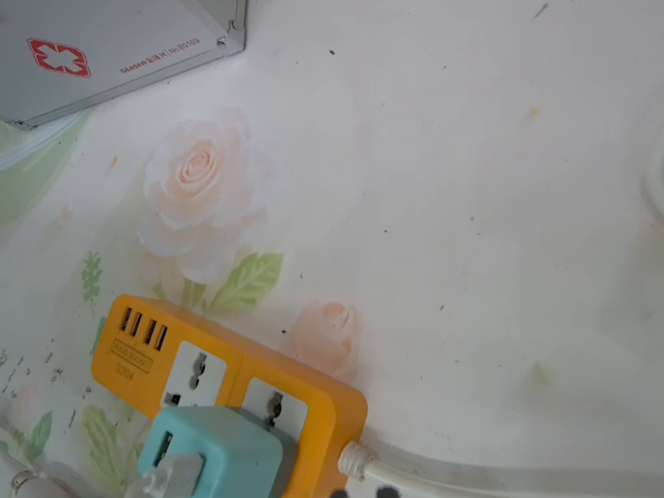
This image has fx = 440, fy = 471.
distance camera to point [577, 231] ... 186mm.
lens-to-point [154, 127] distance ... 342mm.
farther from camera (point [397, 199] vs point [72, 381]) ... Point [72, 381].
